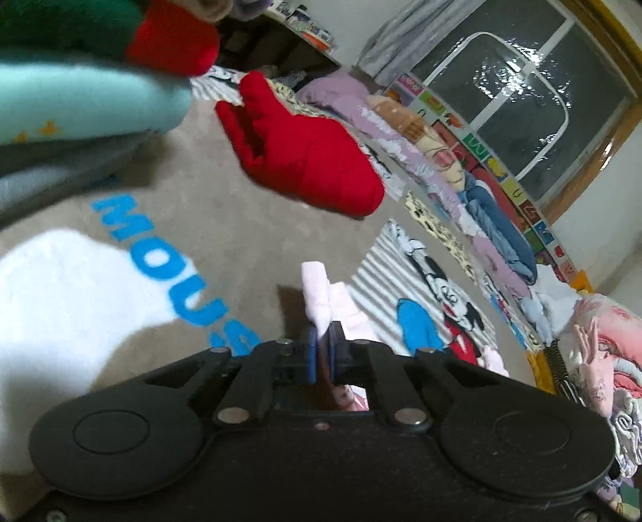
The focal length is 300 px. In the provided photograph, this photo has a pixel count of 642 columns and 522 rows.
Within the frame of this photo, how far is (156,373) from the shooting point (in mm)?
71

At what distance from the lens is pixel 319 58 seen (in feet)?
4.97

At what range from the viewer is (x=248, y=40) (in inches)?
60.65

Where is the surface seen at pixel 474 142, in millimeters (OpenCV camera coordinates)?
(848, -647, 1428)

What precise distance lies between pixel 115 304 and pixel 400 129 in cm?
132.3

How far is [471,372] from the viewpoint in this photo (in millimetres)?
74

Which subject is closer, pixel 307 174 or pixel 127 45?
pixel 127 45

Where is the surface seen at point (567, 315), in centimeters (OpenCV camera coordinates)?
(117.3, 27.5, 106.2)

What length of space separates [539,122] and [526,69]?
0.34 metres

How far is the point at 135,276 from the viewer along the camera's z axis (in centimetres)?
12.5

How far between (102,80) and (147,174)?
10.1 cm

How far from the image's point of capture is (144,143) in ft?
0.64

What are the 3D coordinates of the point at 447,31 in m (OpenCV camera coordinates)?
(0.700, -1.273, 1.210)

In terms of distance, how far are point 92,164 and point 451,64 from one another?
1821 millimetres

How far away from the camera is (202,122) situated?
11.22 inches

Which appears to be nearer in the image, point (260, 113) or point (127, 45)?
point (127, 45)

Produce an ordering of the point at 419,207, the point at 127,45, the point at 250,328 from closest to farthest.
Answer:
the point at 127,45
the point at 250,328
the point at 419,207

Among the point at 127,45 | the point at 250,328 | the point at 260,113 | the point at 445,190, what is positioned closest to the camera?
the point at 127,45

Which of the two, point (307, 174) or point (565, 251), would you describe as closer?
point (307, 174)

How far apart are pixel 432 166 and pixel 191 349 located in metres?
1.29

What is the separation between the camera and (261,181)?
27.3 cm

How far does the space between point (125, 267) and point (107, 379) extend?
58mm

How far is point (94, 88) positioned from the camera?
79 millimetres
